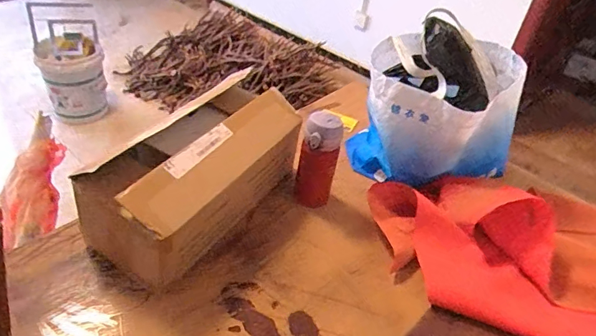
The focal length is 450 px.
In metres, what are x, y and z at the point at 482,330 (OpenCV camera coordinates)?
(0.265, 0.233, 0.643)

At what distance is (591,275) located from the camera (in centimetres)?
69.3

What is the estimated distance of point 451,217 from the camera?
2.449 ft

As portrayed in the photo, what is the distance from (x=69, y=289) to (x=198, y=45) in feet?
7.91

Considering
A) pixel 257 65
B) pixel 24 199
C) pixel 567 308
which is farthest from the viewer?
pixel 257 65

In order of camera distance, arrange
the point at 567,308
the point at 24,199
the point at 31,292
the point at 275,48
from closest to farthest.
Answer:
the point at 31,292
the point at 567,308
the point at 24,199
the point at 275,48

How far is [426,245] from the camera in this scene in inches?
28.08

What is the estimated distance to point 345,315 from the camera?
25.19 inches

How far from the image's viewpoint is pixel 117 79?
252.1 cm

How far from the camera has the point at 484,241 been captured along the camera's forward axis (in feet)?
2.39

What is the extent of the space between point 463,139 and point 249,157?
1.179 feet

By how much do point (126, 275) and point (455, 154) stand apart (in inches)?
22.18

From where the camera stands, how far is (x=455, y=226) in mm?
733

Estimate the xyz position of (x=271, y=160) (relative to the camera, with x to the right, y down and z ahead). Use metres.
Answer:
(-0.044, -0.013, 0.737)

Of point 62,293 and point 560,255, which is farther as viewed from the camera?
point 560,255

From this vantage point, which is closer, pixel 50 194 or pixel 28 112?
pixel 50 194

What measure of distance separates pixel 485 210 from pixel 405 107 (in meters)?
0.21

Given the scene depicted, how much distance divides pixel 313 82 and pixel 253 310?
208.1cm

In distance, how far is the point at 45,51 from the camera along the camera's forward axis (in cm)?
206.1

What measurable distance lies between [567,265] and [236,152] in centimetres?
55.8

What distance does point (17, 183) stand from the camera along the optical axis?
1194mm

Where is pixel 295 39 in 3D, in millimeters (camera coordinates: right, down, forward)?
(-14, -802, 2794)
